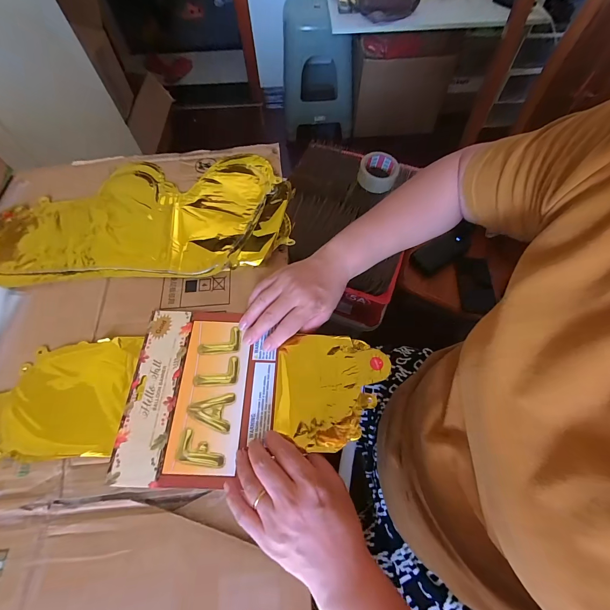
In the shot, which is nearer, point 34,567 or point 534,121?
point 34,567

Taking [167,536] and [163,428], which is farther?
[163,428]

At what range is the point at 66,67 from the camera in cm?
98.0

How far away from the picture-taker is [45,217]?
0.468m

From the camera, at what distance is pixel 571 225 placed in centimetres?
21.2

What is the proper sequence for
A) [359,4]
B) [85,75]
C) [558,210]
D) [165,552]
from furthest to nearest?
[359,4] > [85,75] > [165,552] > [558,210]

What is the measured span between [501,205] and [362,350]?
0.209 metres

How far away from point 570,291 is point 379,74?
1.677 metres

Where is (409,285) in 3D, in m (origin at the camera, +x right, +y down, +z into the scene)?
(0.273, -0.052, 0.796)

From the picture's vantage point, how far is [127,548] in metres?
0.282

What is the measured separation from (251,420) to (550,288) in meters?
0.296

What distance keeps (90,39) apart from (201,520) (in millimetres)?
1520

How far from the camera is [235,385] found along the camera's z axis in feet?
1.139

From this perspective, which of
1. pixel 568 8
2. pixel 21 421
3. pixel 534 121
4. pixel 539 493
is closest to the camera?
pixel 539 493

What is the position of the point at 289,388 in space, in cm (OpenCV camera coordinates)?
(-1.9, 9.9, 35.8)

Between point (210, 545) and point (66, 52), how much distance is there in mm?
1371

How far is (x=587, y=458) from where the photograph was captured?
180 millimetres

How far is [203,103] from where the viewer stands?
2192 mm

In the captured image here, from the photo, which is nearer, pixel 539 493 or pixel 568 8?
pixel 539 493

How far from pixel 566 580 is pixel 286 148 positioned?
2.038 meters

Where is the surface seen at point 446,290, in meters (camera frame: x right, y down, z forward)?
(0.363, -0.038, 0.780)

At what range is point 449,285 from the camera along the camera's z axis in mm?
781

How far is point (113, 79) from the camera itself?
3.972ft
